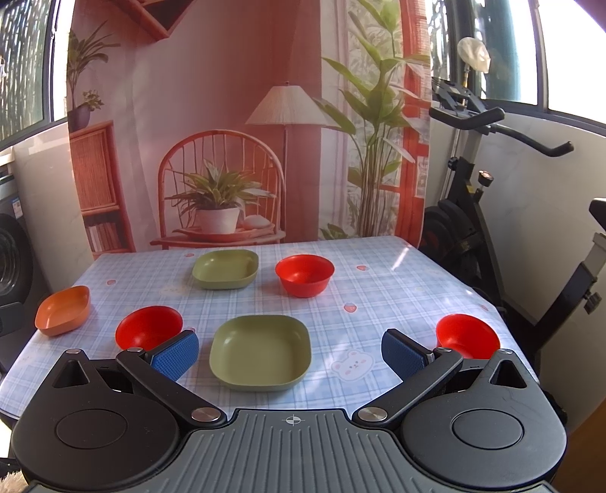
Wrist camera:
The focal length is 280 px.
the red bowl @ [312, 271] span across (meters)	0.108
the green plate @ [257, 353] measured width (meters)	0.150
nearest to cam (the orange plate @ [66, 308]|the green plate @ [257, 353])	green plate
